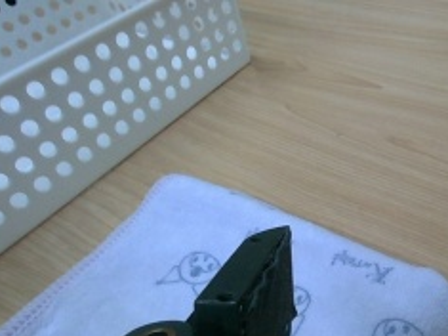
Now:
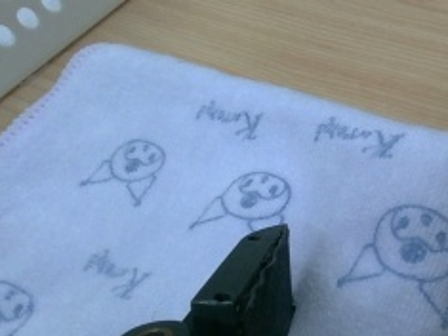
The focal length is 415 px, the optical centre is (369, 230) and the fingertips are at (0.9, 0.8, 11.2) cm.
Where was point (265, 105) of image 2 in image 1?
[296, 235]
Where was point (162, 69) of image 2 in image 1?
[219, 199]
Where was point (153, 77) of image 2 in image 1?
[212, 204]
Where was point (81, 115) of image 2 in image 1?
[157, 230]
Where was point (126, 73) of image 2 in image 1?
[192, 200]
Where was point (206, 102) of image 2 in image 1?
[252, 227]
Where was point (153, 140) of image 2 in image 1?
[211, 253]
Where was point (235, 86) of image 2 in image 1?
[274, 218]
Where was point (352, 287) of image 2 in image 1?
out of view
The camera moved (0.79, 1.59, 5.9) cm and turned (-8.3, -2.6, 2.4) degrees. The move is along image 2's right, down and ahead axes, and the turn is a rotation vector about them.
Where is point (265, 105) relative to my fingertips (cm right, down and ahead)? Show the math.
In image 1: (296, 235)
Lens distortion: small
Corrected for the turn = (296, 235) rotated by (8.3, 2.6, -2.4) degrees = (314, 177)
Disparity in y = 177 - 105 = 72 px
Pixels from centre = 177 - 230 = -53 px
Depth = (focal length × move down - pixels from centre × move ahead) / disparity = (415 × 1.59 - (-53) × 5.9) / 72 = (659.85 - (-312.7)) / 72 = 972.55 / 72 = 13.5 cm
Right of the camera = (x - centre x) × depth / focal length = (265 - 369) × 13.5 / 415 = -3.4 cm
Down from the camera = (y - centre y) × depth / focal length = (105 - 230) × 13.5 / 415 = -4.1 cm
From the fingertips = (right, down, depth) - fingertips = (-3.4, -4.1, 13.5) - (0.9, 0.8, 11.2) = (-4.3, -4.9, 2.3) cm
Is that point where the fingertips would close? no
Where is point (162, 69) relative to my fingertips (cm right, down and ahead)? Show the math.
In image 1: (219, 199)
Lens distortion: small
Corrected for the turn = (219, 199) rotated by (8.3, 2.6, -2.4) degrees = (235, 144)
Disparity in y = 144 - 69 = 75 px
Pixels from centre = 144 - 230 = -86 px
Depth = (focal length × move down - pixels from centre × move ahead) / disparity = (415 × 1.59 - (-86) × 5.9) / 75 = (659.85 - (-507.4)) / 75 = 1167.25 / 75 = 15.6 cm
Right of the camera = (x - centre x) × depth / focal length = (162 - 369) × 15.6 / 415 = -7.8 cm
Down from the camera = (y - centre y) × depth / focal length = (69 - 230) × 15.6 / 415 = -6.1 cm
From the fingertips = (right, down, depth) - fingertips = (-7.8, -6.1, 15.6) - (0.9, 0.8, 11.2) = (-8.7, -6.9, 4.4) cm
Is that point where the fingertips would close? no
